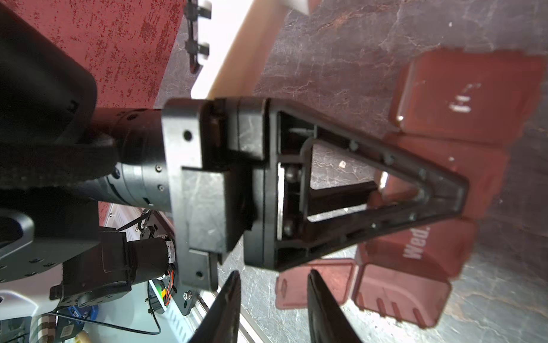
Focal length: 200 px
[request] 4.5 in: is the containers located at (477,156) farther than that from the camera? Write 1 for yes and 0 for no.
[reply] 0
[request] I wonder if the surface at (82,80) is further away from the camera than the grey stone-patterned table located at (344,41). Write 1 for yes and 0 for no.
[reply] 0
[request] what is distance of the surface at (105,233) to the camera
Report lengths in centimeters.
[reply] Roughly 27.6 cm from the viewpoint.
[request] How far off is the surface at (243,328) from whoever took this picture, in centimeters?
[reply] Close to 26.3 cm.
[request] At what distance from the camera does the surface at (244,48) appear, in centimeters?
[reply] It's 8.1 cm away.
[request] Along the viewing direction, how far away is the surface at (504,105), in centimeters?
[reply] 6.9 cm, roughly.
